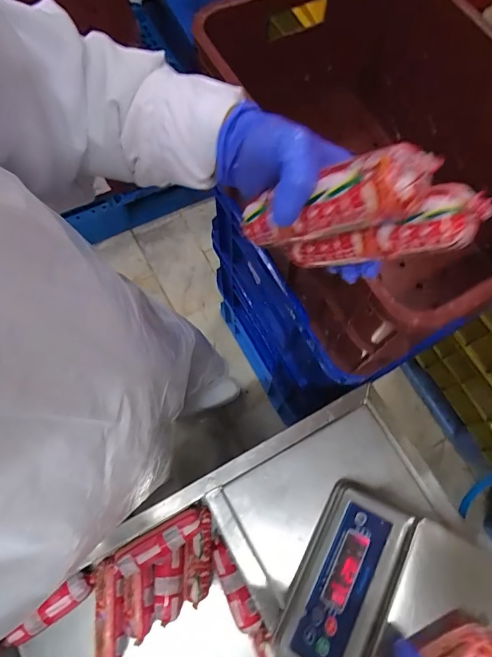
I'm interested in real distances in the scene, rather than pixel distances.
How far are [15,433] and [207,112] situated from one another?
0.255 metres

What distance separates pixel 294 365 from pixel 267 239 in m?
0.571

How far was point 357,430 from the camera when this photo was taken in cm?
60.1

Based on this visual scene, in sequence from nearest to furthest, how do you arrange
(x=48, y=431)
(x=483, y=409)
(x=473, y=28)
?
(x=48, y=431) → (x=473, y=28) → (x=483, y=409)

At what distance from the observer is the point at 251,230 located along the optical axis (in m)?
0.300

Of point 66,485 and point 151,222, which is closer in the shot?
point 66,485

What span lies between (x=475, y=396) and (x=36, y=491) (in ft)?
3.547

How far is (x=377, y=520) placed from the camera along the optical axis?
0.487 metres

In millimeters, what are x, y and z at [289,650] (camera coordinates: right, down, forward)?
(52, 385, 464)

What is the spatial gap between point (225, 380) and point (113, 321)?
96.4 cm

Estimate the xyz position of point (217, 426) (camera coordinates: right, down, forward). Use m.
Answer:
(-0.094, 0.328, 1.313)

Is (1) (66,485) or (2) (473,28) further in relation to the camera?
(2) (473,28)

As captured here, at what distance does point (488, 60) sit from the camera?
577 mm

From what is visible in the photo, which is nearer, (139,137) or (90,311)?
(90,311)

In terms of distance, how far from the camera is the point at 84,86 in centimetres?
31.3

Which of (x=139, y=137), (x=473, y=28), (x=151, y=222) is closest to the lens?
(x=139, y=137)

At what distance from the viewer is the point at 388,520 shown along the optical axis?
47.9 centimetres

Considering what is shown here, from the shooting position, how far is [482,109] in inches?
25.61

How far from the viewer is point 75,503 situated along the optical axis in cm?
26.6

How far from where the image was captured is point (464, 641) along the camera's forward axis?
36.7 cm

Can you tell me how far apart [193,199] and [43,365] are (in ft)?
4.414

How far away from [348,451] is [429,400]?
80.8cm

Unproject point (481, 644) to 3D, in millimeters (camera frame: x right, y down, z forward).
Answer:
(223, 298, 365)
